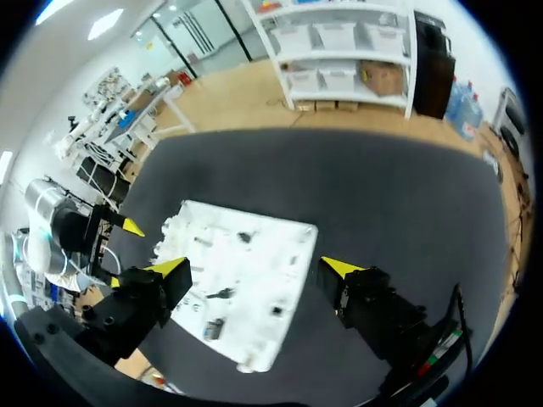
- less depth (the spot at pixel 190,289 vs the spot at pixel 335,254): spot at pixel 335,254
- distance the spot at pixel 190,289 to the spot at pixel 218,334 (centimetres): 10.5
- viewer distance to the spot at pixel 188,170 (centimetres): 44.3
- straight-line distance the spot at pixel 153,114 to the spot at pixel 207,81 (centimetres): 118.3
- the spot at pixel 218,334 observed depth (centimetres): 21.3
- the spot at pixel 273,100 observed depth (centimetres): 163.1
- camera range to the spot at pixel 153,114 (centimetres): 269.1
